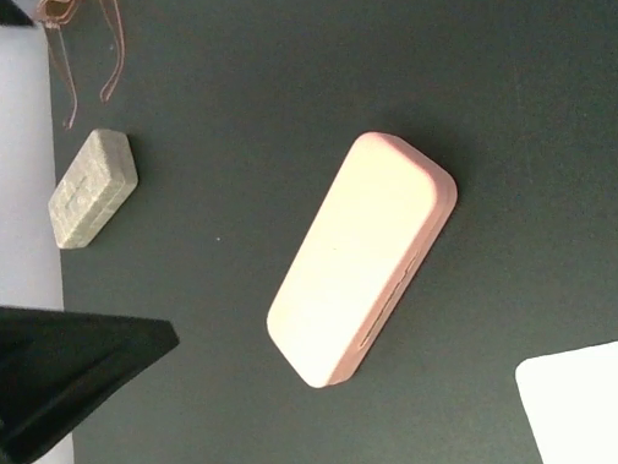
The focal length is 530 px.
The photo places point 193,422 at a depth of 19.8 in.
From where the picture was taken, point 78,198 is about 23.3 in away.
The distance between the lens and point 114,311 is 24.2 in.
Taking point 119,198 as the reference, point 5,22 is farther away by 8.6 in.
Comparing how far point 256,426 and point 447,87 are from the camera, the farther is point 256,426.
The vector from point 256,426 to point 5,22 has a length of 27.5 in.
